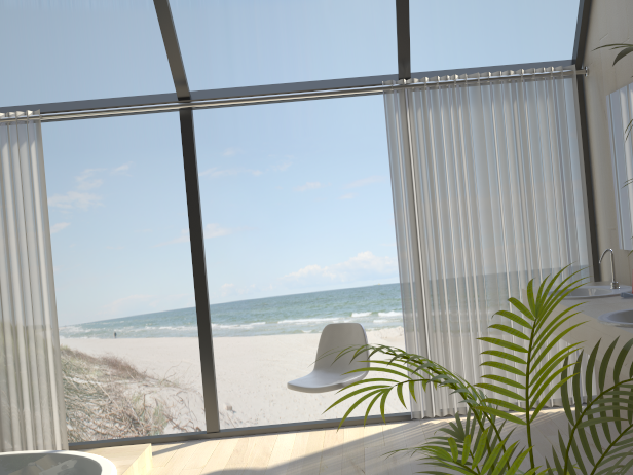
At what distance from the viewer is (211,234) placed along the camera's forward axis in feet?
52.1

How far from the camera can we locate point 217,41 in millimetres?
15876

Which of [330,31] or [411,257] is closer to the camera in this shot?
[411,257]

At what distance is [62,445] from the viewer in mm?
5687

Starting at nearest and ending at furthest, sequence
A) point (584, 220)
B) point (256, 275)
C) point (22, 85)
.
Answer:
point (584, 220) → point (22, 85) → point (256, 275)

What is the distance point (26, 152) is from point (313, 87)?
1795 millimetres

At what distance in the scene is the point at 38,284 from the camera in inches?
223

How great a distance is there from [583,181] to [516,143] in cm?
47

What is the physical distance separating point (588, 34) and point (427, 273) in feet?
5.71

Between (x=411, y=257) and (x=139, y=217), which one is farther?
(x=139, y=217)

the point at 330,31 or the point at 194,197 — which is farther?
the point at 330,31

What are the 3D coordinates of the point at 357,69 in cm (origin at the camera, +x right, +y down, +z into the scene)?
(71, -294, 1584)

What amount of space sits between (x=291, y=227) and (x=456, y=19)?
4.62 metres

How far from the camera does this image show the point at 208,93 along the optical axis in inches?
224

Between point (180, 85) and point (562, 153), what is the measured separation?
2385mm

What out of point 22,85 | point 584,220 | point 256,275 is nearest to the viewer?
point 584,220

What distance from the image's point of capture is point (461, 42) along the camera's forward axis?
51.0 feet

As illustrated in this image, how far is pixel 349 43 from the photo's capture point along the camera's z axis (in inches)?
624

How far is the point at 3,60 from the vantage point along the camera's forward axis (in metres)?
14.8

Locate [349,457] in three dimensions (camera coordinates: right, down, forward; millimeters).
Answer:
(182, 1183, 4939)

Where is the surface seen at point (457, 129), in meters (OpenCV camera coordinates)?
(0.86, -0.66, 5.50)

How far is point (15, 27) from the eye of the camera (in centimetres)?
1495

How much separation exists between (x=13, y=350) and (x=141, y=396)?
10.2 m
